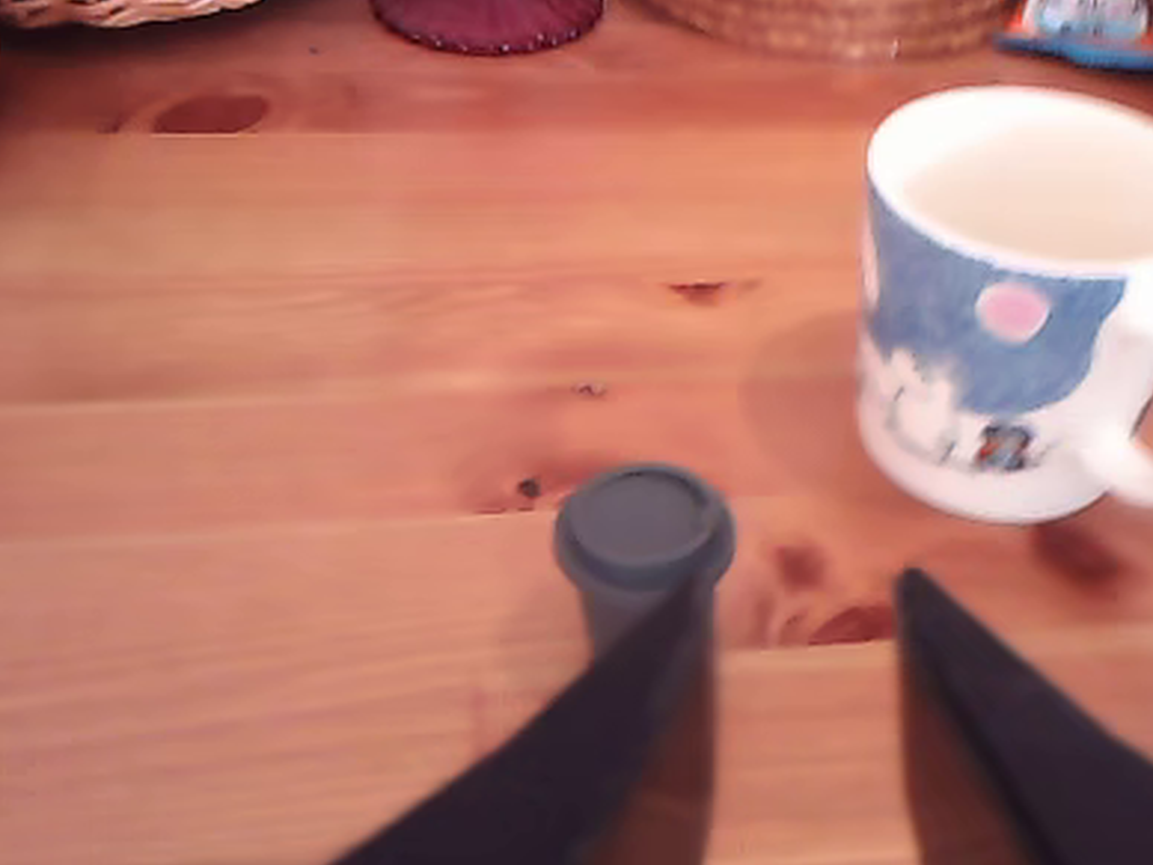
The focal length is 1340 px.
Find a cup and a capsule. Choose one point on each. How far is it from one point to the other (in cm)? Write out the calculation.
Cup: pixel (1035, 310), depth ≈ 28.9 cm
Capsule: pixel (640, 533), depth ≈ 26.4 cm
Difference across the image ≈ 9.4 cm
Depth difference = 28.9 - 26.4 = 2.5 cm
Straight-line distance = √(difference across the image² + depth difference²) = √(9.4² + 2.5²) = 9.7 cm
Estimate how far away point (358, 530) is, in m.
0.315
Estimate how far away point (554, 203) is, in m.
0.435
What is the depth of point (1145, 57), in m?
0.542
